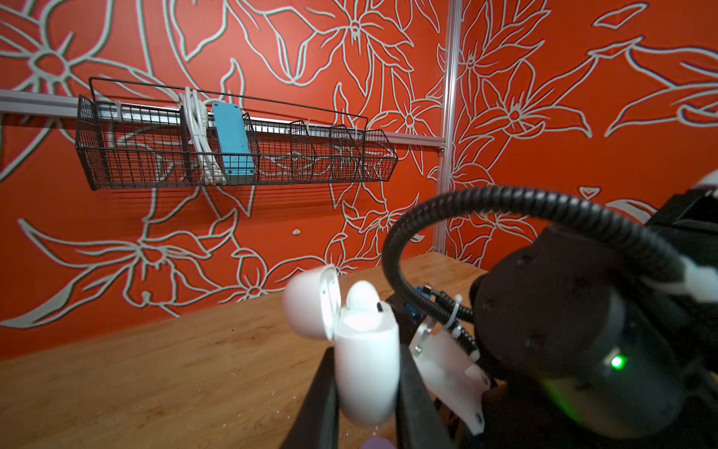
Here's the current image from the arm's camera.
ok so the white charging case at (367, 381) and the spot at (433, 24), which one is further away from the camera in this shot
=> The spot at (433, 24)
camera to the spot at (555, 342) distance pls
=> 9.3 cm
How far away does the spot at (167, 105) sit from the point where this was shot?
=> 49.7 cm
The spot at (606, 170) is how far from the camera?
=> 60.8 cm
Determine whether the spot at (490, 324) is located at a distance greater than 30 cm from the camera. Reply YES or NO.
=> NO
